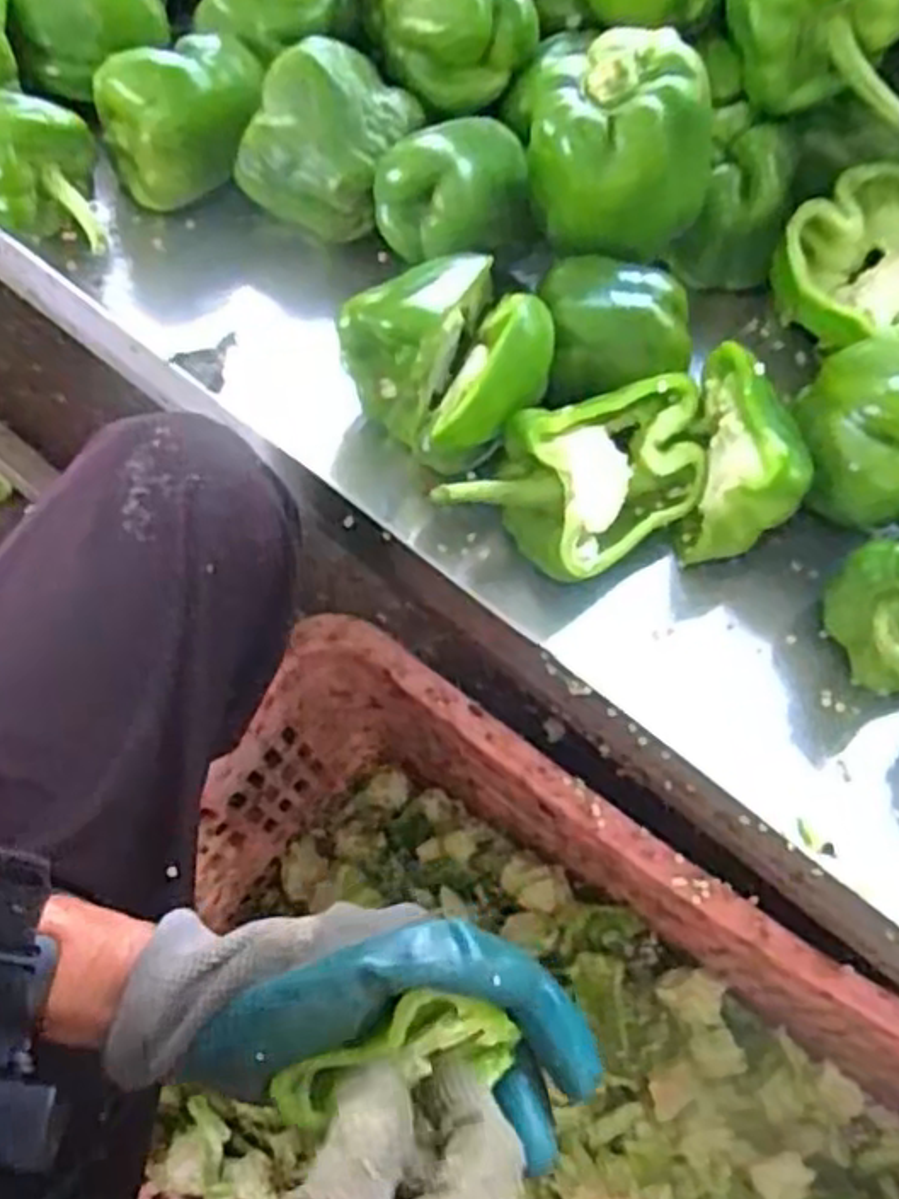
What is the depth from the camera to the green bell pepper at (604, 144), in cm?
47.4
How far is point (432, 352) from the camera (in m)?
0.45
